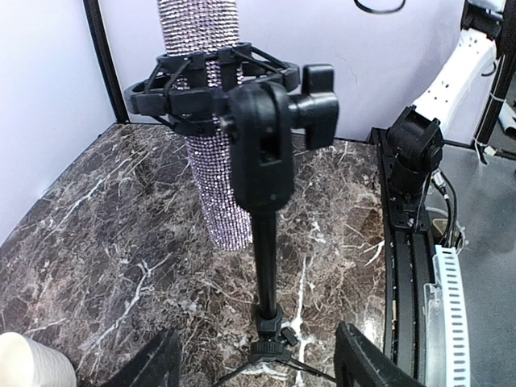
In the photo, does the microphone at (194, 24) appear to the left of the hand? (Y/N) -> Y
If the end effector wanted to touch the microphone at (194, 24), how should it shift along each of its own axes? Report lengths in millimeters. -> It's 30 millimeters left, 115 millimeters up and 74 millimeters forward in the gripper's frame.
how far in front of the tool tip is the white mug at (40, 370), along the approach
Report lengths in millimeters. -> Roughly 37 millimeters.
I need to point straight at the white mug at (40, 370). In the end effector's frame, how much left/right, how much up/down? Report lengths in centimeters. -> Aligning the claw with the white mug at (40, 370) in the gripper's frame takes 23.0 centimeters left and 16.6 centimeters down.
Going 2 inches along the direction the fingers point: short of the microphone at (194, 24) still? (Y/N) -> Y
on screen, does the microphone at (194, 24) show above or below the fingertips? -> The microphone at (194, 24) appears above the fingertips in the image.
